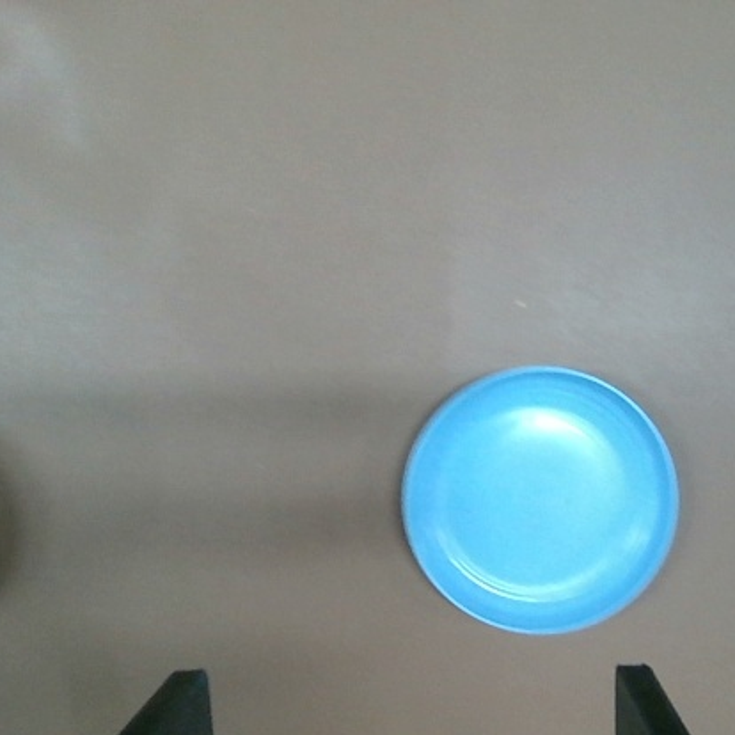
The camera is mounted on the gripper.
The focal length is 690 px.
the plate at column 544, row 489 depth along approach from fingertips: 34 centimeters
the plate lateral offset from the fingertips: 8 centimeters to the right
